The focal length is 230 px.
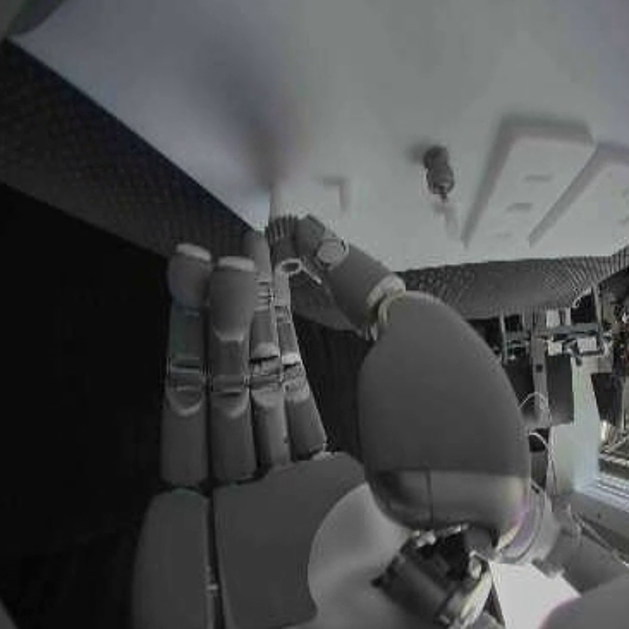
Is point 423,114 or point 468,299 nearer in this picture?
point 423,114

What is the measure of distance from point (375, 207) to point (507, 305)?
46.5 cm

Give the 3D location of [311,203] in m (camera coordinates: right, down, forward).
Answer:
(-0.002, -0.058, 0.145)

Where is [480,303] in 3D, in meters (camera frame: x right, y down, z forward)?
(0.338, -0.021, 0.398)

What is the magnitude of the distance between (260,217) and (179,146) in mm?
72

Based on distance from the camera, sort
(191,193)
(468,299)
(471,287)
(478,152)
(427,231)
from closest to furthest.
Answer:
(478,152) < (191,193) < (427,231) < (471,287) < (468,299)

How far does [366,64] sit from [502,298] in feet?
1.497

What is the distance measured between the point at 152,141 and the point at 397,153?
0.124m

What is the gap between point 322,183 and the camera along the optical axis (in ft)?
0.416

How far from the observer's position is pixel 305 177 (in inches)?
4.86

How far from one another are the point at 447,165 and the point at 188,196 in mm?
155

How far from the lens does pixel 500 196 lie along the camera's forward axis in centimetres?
10.4

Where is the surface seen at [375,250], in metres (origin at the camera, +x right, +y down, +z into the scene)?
(0.056, -0.048, 0.206)

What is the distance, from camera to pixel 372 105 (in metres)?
0.079

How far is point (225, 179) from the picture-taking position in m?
0.122

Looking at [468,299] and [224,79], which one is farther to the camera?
[468,299]

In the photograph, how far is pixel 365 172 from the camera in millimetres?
117

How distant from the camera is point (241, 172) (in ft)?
0.386

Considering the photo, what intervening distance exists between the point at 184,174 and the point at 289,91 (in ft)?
0.251

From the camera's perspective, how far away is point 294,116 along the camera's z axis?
0.283ft

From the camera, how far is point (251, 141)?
0.098 m

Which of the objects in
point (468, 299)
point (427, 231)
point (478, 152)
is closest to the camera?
point (478, 152)

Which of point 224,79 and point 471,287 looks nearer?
point 224,79
